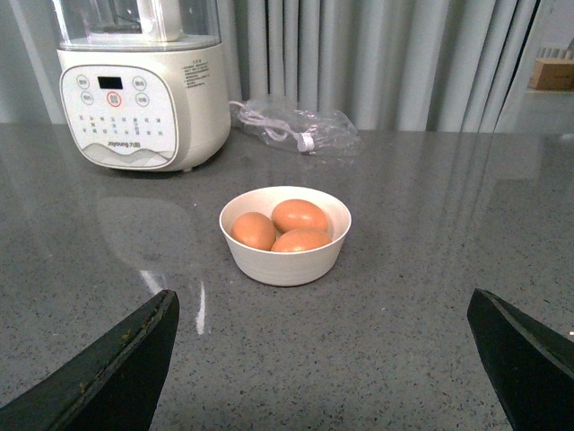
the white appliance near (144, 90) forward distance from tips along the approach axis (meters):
0.372
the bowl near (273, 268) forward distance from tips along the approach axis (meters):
0.157
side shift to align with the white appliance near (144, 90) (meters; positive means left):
0.182
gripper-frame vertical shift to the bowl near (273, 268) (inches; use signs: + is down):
4.4
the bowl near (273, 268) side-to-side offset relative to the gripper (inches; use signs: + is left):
0.8
